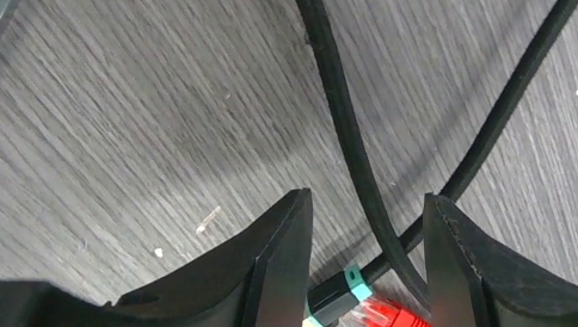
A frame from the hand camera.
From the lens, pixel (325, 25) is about 138 millimeters away.
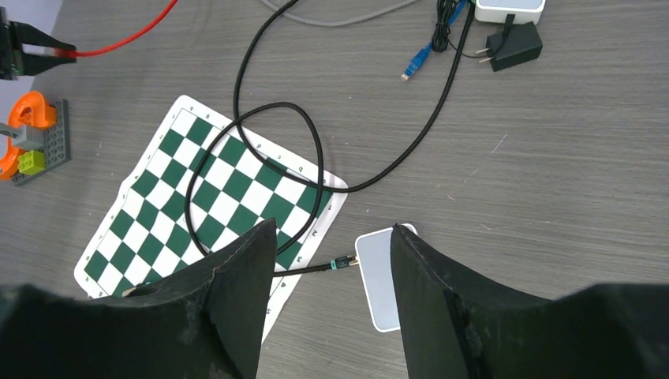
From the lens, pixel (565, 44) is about 381 millimeters away.
